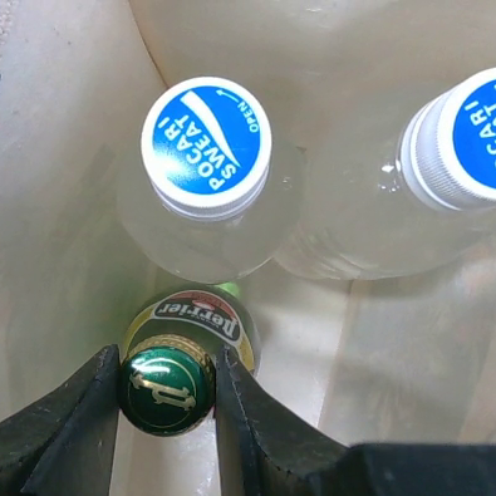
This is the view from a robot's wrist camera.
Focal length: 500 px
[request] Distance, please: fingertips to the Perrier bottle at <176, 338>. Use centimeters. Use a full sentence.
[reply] The gap between the jaw tips and the Perrier bottle at <176, 338> is about 1.3cm.
